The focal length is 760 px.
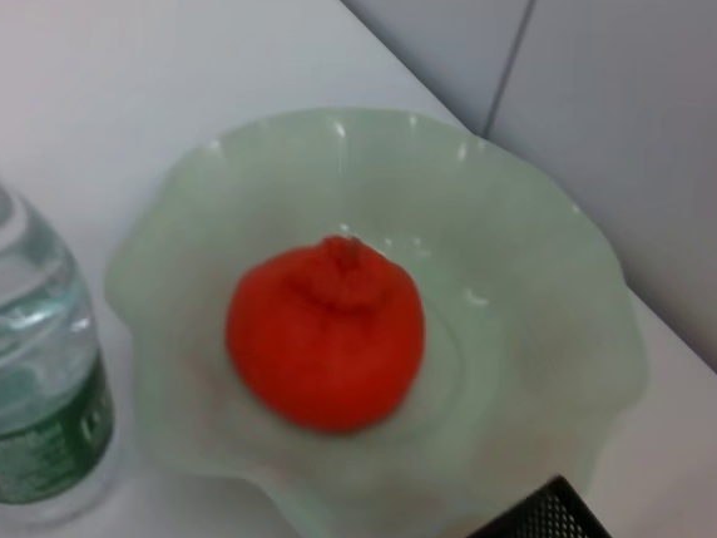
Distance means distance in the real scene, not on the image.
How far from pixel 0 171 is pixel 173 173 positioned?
117 mm

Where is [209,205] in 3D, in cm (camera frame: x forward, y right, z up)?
(34.1, -6.7, 2.9)

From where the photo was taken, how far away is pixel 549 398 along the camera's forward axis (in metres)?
0.340

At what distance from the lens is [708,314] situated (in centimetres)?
37.4

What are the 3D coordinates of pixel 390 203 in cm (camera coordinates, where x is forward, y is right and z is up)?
(38.6, 1.6, 3.3)

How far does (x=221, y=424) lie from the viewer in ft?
1.057

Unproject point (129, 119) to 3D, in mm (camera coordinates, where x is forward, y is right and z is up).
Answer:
(426, -127, 83)

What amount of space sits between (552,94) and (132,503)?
0.284m

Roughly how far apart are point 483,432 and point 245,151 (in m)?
0.166

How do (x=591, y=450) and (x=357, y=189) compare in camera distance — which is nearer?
(x=591, y=450)

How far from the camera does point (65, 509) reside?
11.14 inches

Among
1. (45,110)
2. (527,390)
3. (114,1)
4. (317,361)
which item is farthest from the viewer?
(114,1)

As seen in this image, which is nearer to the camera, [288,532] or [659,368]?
[288,532]

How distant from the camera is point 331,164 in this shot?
1.219 feet

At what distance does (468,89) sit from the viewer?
456mm

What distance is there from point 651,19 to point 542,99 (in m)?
0.082

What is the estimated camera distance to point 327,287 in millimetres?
292

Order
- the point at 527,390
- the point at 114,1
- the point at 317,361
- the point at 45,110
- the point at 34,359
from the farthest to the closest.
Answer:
the point at 114,1
the point at 45,110
the point at 527,390
the point at 317,361
the point at 34,359

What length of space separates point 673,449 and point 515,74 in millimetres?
210

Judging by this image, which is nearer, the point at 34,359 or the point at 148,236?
the point at 34,359

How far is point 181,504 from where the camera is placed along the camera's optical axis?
29.9 centimetres

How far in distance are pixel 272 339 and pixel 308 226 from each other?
0.094 meters

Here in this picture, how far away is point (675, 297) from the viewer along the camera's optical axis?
388 mm
